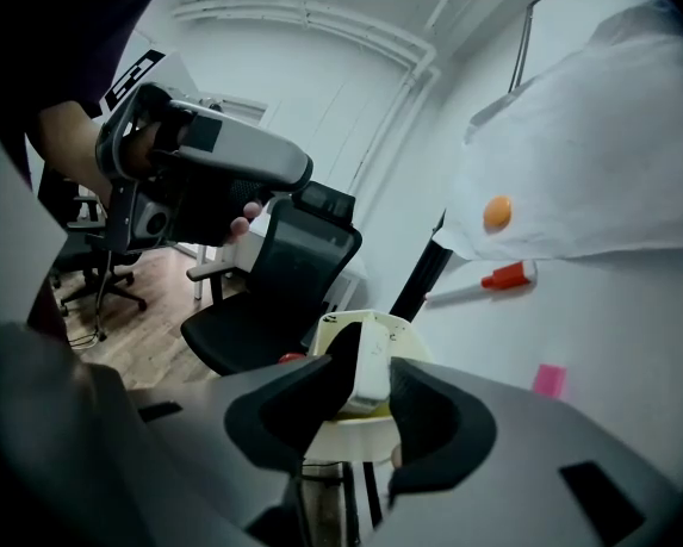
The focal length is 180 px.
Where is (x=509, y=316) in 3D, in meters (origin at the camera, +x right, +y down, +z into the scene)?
(0.114, 0.031, 0.092)

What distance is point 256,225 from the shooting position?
1211mm

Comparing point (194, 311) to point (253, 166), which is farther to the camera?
point (194, 311)

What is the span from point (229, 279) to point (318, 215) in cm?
145.5

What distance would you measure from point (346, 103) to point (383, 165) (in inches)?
30.28

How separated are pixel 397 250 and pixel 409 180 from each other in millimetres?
825

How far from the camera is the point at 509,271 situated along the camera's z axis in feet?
0.310

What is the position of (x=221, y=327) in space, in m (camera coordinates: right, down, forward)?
(-0.539, 0.239, 0.717)

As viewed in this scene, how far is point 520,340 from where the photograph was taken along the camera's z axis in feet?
0.257

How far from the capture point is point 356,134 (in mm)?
1503

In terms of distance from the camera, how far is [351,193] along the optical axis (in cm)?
167.2

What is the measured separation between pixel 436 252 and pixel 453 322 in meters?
0.089

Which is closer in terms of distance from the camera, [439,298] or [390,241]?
[439,298]

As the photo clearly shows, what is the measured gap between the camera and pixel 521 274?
8.5 centimetres

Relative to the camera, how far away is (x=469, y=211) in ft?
0.516

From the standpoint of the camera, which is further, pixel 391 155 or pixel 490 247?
pixel 391 155

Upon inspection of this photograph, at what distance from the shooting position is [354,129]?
148.8cm

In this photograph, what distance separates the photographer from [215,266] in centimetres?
75.6

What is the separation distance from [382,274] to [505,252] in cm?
120.6

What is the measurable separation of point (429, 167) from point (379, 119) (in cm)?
81.9

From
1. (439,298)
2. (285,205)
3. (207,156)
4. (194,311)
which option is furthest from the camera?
(194,311)

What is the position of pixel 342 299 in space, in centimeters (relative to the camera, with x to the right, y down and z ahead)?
(0.8, 20.0, 135.8)

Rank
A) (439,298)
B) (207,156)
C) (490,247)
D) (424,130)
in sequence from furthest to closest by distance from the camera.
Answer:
(424,130) → (439,298) → (490,247) → (207,156)
